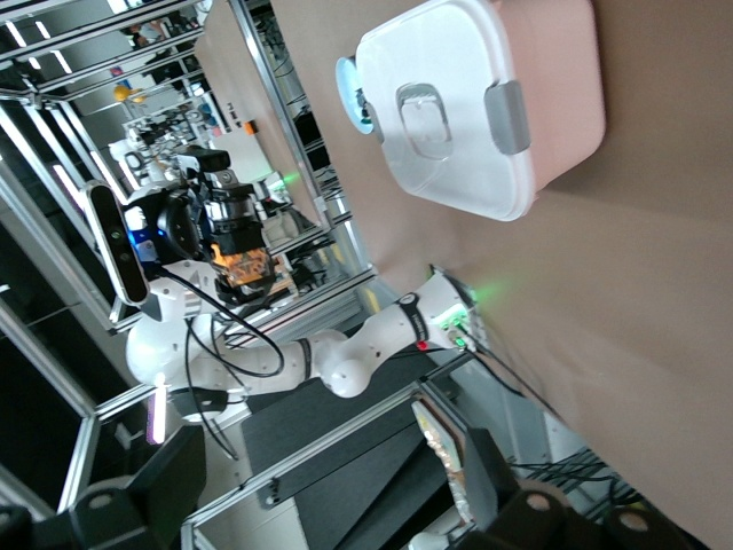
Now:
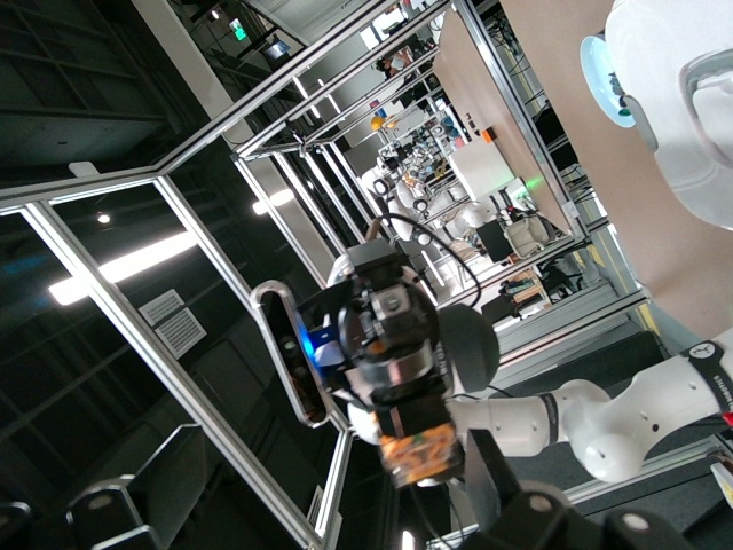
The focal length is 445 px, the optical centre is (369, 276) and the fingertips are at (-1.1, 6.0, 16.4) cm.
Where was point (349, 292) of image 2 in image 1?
[169, 198]
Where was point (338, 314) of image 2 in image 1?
[157, 216]
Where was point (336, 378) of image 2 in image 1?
[153, 270]
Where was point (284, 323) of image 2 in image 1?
[112, 215]
